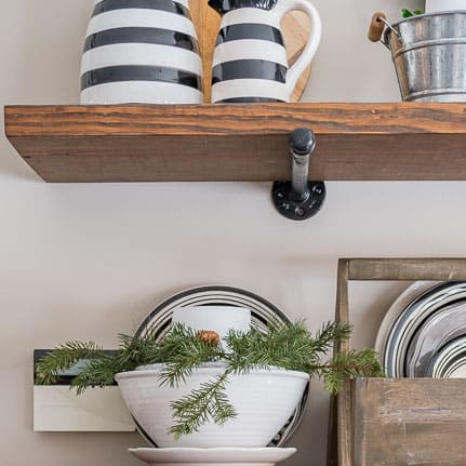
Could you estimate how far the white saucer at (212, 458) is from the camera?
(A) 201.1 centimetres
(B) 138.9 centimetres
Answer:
(A) 201.1 centimetres
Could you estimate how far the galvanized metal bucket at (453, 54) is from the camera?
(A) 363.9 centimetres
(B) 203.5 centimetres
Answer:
(B) 203.5 centimetres
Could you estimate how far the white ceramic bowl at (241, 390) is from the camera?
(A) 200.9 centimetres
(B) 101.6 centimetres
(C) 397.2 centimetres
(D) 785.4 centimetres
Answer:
(A) 200.9 centimetres
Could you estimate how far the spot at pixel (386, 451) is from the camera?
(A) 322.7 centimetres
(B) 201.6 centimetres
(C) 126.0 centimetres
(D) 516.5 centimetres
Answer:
(B) 201.6 centimetres
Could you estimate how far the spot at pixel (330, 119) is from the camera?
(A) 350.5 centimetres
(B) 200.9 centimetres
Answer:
(B) 200.9 centimetres
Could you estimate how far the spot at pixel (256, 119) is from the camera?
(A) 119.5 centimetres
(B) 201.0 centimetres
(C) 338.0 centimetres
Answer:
(B) 201.0 centimetres
